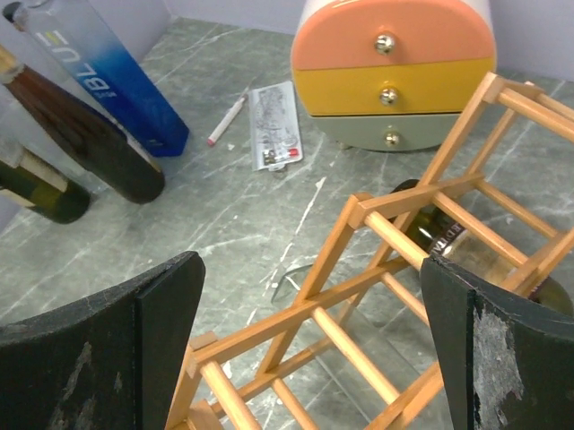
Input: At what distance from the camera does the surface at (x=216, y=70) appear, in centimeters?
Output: I'd say 76.2 centimeters.
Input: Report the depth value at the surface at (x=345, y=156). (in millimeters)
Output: About 587 millimeters.
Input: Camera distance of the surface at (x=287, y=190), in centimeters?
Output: Roughly 58.9 centimeters from the viewpoint.
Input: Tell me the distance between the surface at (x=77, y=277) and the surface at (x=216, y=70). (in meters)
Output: ~0.438 meters
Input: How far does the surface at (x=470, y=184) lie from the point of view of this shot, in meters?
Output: That's 0.401 meters.
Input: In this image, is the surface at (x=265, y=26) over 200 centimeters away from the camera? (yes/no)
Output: no
